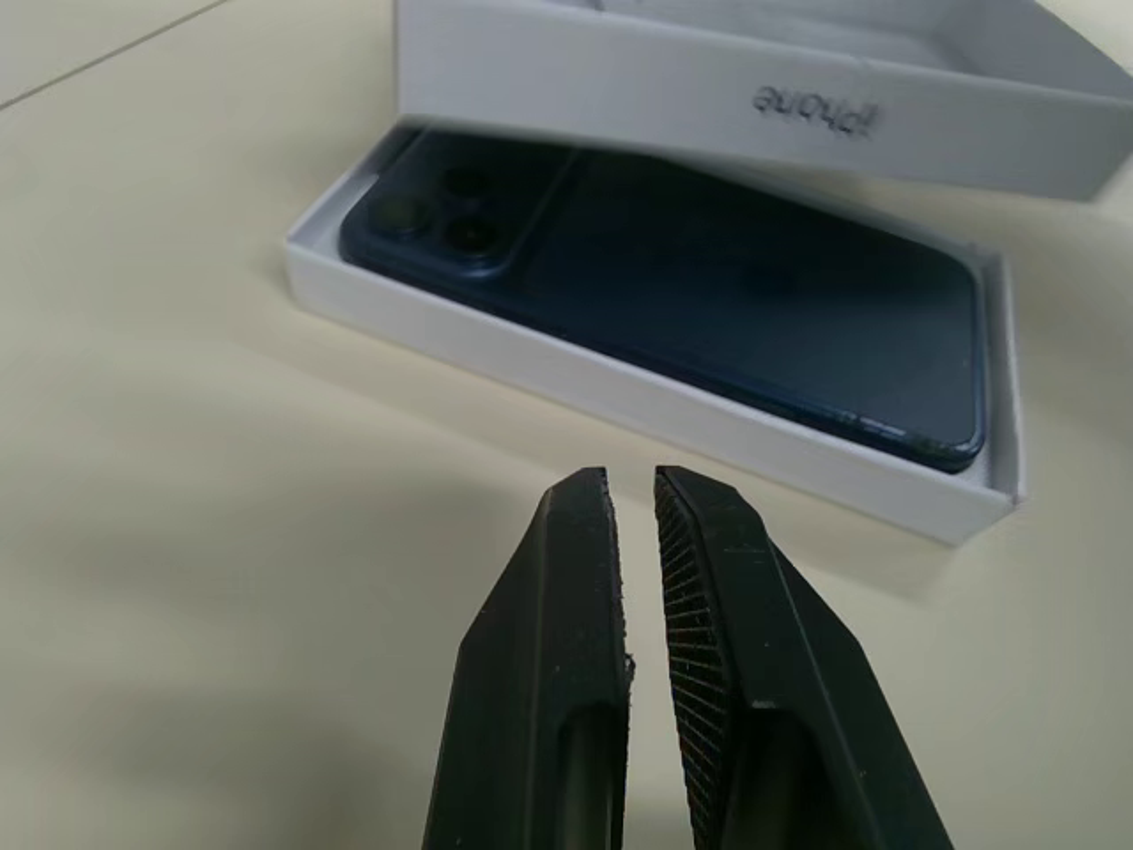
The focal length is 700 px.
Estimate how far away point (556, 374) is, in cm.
16.3
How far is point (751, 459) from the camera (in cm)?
16.2
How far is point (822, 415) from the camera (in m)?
0.160
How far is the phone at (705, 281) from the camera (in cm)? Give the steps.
Real span ~ 16.4 cm
Endpoints: (380, 173), (983, 374)
Span in pixels = sqrt((983 - 380)**2 + (374 - 173)**2) = 636 px
Distance = focal length * real span / span in pixels = 700 * 16.4 / 636 = 18.1 cm
